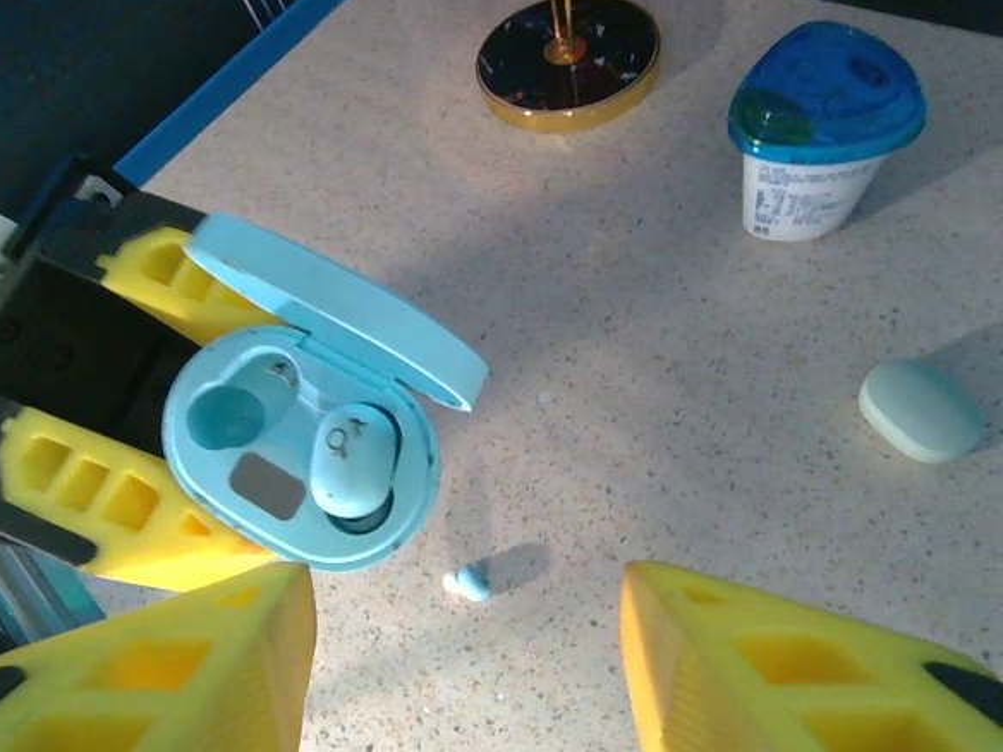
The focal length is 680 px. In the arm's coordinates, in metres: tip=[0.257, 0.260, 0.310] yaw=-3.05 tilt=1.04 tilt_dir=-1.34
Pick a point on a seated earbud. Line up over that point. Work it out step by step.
Seated earbud: pixel (354, 455)
Going straight down, the gripper lands at: (598, 719)
Gap right in the image ≈ -0.024 m
Gap up in the image ≈ 0.028 m
Image right, in the arm's axes = (cos(yaw), sin(yaw)) = (cos(-3.05), sin(-3.05)) = (-0.996, -0.091)
Image up, in the arm's axes = (-sin(yaw), cos(yaw)) = (0.091, -0.996)
Move = gap right · image right + gap up · image up = -0.024 · (-0.996, -0.091) + 0.028 · (0.091, -0.996) = (0.026, -0.026) m
Target = tip + move = (0.257, 0.260) + (0.026, -0.026) = (0.283, 0.234) m
Distance to move = √(0.026² + (-0.026)²) = 0.037 m
Lined up already (within 0.02 m)? 0.037 ≥ 0.02, so no
